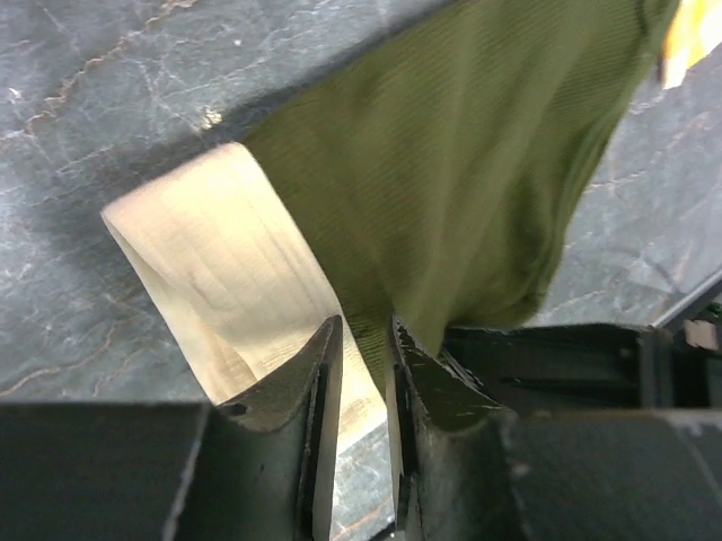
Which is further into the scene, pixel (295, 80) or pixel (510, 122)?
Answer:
pixel (510, 122)
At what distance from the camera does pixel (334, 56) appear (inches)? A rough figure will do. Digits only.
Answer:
6
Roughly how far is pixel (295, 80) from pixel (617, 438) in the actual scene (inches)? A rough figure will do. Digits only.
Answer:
5
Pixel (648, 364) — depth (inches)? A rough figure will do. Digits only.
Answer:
6
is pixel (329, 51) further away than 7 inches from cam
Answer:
no
